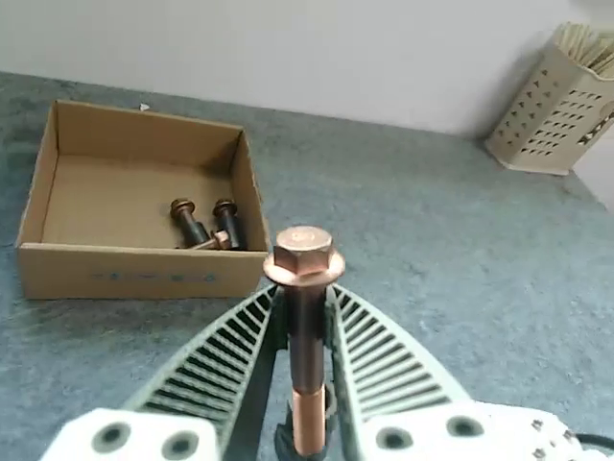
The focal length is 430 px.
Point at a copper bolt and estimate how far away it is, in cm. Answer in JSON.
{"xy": [305, 336], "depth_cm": 12.2}
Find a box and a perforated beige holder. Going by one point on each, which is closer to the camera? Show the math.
Box: pixel (106, 192), depth ≈ 35.5 cm
Perforated beige holder: pixel (561, 101), depth ≈ 55.9 cm
Compare the depths: 35.5 < 55.9
Closer: box
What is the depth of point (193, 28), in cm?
42.9
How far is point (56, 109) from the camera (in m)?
0.334
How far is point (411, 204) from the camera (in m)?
0.512
